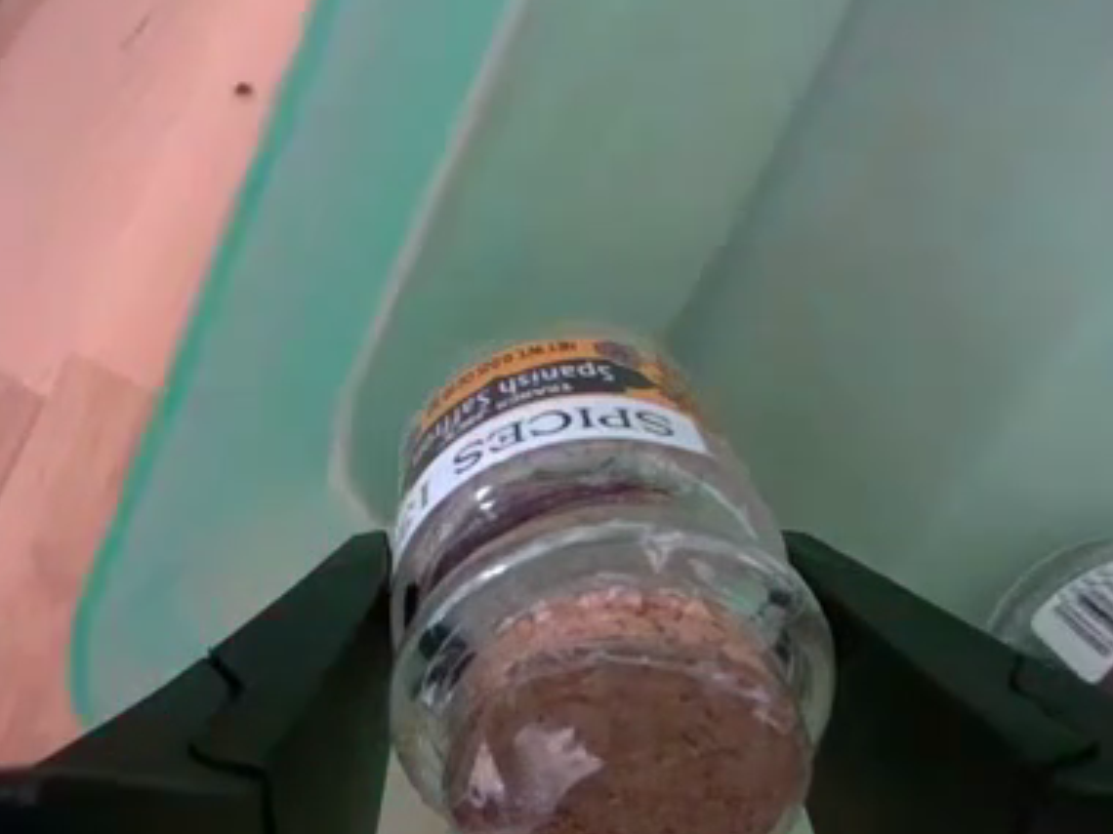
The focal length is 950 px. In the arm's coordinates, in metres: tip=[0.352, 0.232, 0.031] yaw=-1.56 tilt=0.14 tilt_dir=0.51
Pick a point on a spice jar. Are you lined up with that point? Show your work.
Spice jar: at (587, 575)
Spot straight below the gripper: (587, 572)
Gap right in the image ≈ -0.001 m
Gap up in the image ≈ 0.014 m
Image right, in the arm's axes = (cos(yaw), sin(yaw)) = (cos(-1.56), sin(-1.56)) = (0.011, -1.000)
Image up, in the arm's axes = (-sin(yaw), cos(yaw)) = (1.000, 0.011)
Move = gap right × image right + gap up × image up = -0.001 × (0.011, -1.000) + 0.014 × (1.000, 0.011) = (0.014, 0.001) m
New position = tip + move = (0.352, 0.232) + (0.014, 0.001) = (0.366, 0.233) m
Length of the move = √(0.014² + 0.001²) = 0.014 m
Lined up (within 0.02 m)? 0.014 < 0.02, so yes
